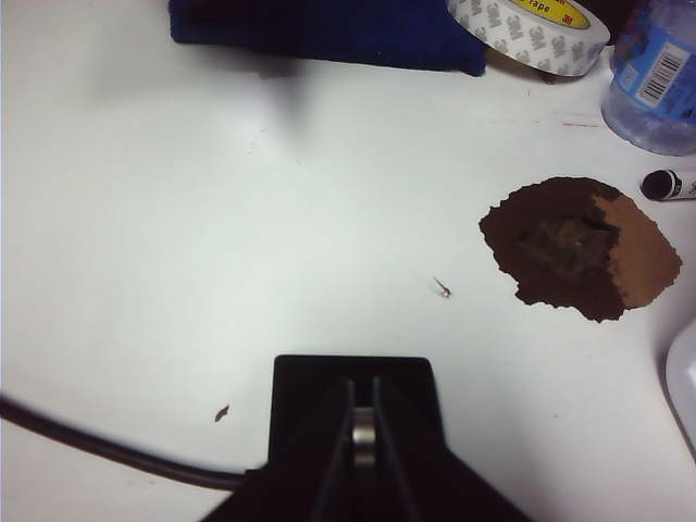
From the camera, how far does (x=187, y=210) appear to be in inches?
8.26

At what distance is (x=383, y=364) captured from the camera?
15.5cm

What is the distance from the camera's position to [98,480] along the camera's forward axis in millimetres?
139

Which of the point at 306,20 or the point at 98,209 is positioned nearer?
the point at 98,209

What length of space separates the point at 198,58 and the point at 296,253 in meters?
0.157

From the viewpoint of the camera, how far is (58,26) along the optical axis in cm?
29.1

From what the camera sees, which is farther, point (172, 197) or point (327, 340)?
point (172, 197)

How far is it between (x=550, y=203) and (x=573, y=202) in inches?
0.55

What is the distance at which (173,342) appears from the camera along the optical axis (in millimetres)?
170

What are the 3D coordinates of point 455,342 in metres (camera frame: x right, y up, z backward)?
(0.039, -0.031, -0.189)

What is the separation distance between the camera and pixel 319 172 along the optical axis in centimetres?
23.9

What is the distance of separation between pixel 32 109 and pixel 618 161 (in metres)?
0.313

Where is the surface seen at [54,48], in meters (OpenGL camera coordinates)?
(-0.166, 0.117, -0.275)

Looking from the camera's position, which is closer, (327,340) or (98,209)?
(327,340)

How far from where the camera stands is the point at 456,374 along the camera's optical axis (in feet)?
0.591

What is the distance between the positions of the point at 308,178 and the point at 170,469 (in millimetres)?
139

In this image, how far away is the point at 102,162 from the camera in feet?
0.721
